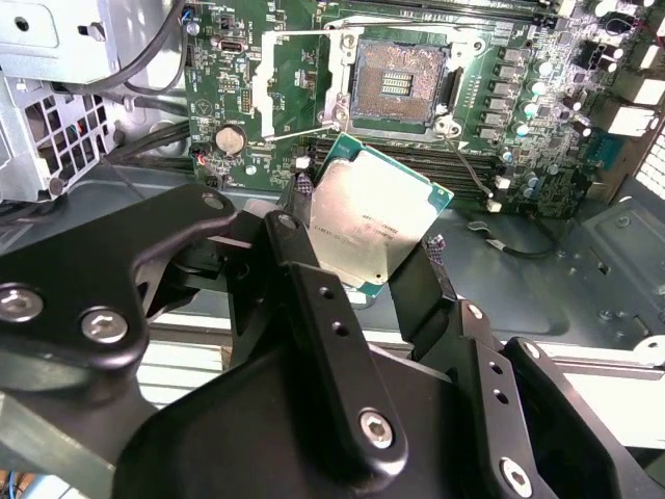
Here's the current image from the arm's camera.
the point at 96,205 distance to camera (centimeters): 29.0
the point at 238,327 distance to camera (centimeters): 10.8
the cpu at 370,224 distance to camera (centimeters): 15.4
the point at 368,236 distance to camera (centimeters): 15.6
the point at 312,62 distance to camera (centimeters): 27.0
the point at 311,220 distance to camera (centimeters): 14.8
